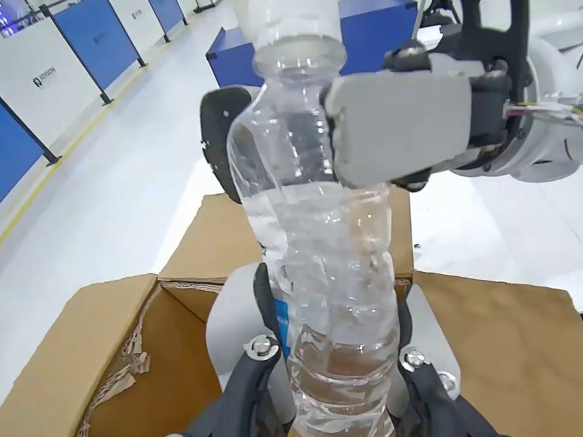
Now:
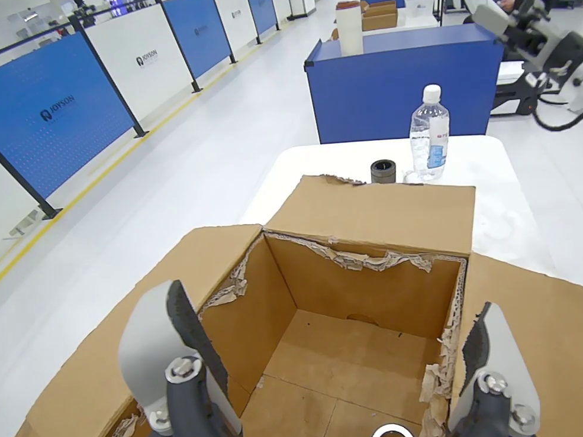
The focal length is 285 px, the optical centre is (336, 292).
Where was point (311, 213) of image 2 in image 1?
[216, 247]
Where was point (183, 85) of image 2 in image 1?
[91, 99]
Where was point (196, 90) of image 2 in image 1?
[106, 101]
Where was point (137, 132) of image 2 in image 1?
[48, 159]
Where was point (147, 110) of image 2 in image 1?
[55, 134]
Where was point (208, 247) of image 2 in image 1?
[92, 316]
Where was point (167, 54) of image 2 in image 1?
[67, 69]
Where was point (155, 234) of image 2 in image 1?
[88, 270]
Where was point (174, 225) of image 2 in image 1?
[107, 255]
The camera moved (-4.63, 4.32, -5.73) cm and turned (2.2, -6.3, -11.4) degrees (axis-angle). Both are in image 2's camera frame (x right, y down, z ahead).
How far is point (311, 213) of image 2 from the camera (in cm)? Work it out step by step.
In image 1: (216, 247)
Lens distortion: small
Without the rotation = (216, 247) rotated by (-2.2, 6.3, 11.4) degrees = (261, 241)
Shift in x = 261 - 311 = -50 px
Pixels from centre = 261 - 336 = -75 px
Depth = (focal length * move right - pixels from centre * move ahead) / shift = (285 * (-4.63) - (-75) * (-5.73)) / (-50) = (-1319.55 - 429.75) / (-50) = -1749.3 / (-50) = 35.0 cm
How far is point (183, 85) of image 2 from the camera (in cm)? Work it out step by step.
In image 1: (91, 99)
Lens distortion: too large to triangulate
Depth: about 329.0 cm
